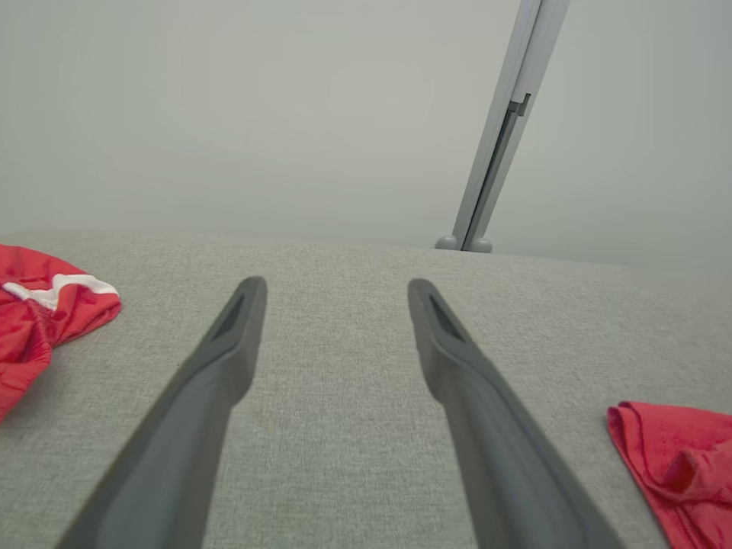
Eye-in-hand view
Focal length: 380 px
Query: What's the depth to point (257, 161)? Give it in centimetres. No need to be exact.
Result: 62 centimetres
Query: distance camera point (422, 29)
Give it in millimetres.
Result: 531 millimetres
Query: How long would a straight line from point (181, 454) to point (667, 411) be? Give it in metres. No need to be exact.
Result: 0.27 metres
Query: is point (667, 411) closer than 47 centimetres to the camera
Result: yep
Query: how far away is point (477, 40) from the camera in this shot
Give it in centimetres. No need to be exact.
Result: 54 centimetres
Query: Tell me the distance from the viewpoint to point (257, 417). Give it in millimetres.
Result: 206 millimetres
